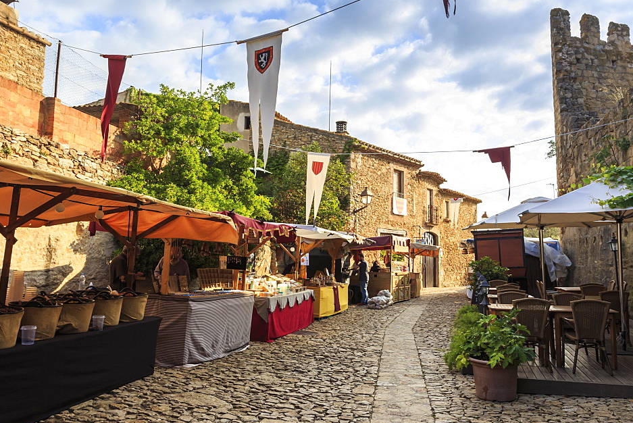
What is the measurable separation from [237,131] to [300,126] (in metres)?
2.76

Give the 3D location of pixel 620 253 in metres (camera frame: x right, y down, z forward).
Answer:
(4.14, 0.58, 6.36)

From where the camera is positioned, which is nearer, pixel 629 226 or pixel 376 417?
pixel 376 417

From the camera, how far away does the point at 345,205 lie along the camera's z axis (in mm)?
19484

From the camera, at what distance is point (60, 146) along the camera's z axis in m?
9.76

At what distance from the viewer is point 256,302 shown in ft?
25.3

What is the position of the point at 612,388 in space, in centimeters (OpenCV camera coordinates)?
(294, 175, 464)

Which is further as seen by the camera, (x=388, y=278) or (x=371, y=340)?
(x=388, y=278)

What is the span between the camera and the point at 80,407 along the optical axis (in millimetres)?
4029

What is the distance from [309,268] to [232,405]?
13.2m

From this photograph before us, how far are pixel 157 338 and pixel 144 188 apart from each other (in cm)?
631

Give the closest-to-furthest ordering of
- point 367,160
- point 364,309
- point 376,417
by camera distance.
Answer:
point 376,417 < point 364,309 < point 367,160

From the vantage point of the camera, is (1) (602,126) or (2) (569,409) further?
(1) (602,126)

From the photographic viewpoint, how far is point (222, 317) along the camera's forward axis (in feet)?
20.8

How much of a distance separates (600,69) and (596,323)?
11508 millimetres

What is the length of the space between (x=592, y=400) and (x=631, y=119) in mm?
7234

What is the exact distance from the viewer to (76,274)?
393 inches

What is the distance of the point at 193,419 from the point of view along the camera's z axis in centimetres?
390

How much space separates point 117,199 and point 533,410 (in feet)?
14.9

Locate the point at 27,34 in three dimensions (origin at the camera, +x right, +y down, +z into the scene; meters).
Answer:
(-9.78, -5.98, 15.73)

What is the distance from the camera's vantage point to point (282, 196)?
17637mm

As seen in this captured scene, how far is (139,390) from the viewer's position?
465 cm

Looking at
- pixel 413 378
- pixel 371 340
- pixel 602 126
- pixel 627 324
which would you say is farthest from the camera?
pixel 602 126
